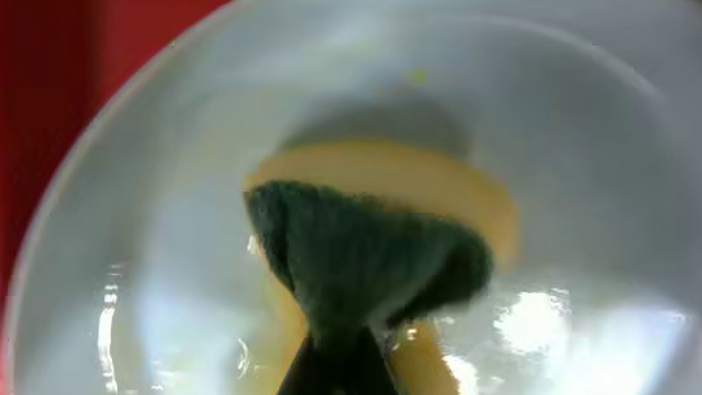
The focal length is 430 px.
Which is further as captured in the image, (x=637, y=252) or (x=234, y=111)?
(x=637, y=252)

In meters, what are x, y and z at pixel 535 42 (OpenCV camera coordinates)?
(0.044, -0.037, 0.102)

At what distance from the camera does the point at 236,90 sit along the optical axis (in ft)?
0.315

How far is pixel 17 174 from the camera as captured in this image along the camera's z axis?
0.092 m

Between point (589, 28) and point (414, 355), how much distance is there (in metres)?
0.093

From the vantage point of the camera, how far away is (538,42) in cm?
10.2

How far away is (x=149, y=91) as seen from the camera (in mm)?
93

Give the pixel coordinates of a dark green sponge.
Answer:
[362,262]

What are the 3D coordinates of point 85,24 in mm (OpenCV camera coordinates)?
(-57, -37, 89)

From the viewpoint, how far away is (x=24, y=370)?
0.327 ft

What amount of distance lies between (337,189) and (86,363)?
0.078 m

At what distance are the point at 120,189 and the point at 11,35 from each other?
0.038 meters

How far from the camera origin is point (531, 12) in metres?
0.100

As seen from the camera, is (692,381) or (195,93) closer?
(195,93)

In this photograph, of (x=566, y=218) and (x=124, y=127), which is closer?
(x=124, y=127)

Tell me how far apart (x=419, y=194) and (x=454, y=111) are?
22 mm

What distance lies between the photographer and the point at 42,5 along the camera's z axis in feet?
0.285

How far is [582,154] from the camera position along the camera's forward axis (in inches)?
4.37
